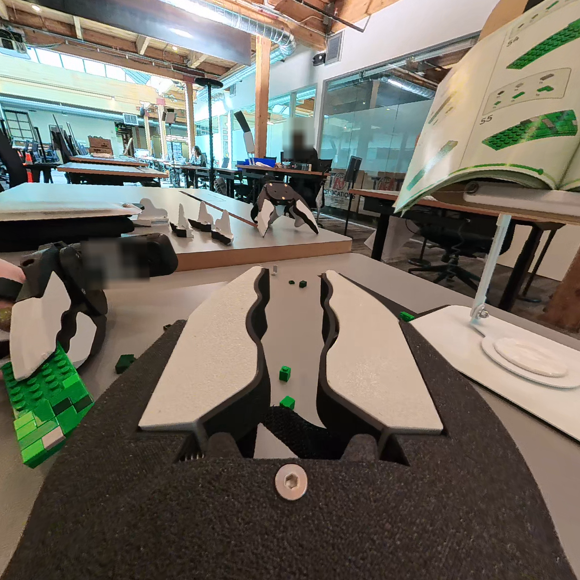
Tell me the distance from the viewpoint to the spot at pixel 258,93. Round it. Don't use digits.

One hundred seventy-nine inches.

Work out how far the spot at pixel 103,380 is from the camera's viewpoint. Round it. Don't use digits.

Nine inches.

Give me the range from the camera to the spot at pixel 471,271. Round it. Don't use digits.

One hundred fourteen inches.

